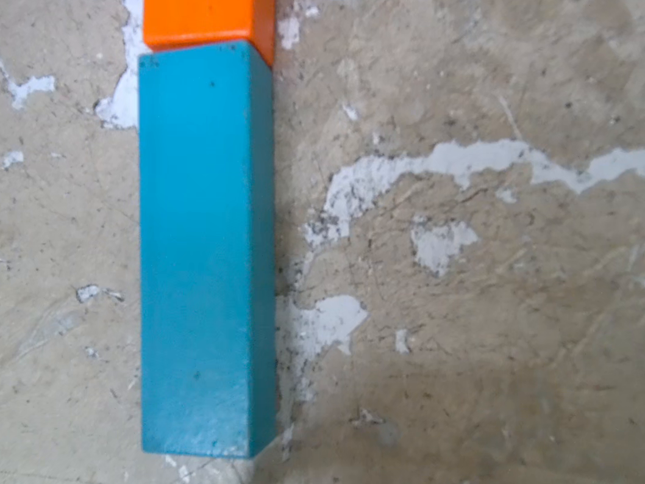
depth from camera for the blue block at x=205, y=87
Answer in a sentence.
That's 10 centimeters.

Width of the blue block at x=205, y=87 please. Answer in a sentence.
That'd be about 3 centimeters.

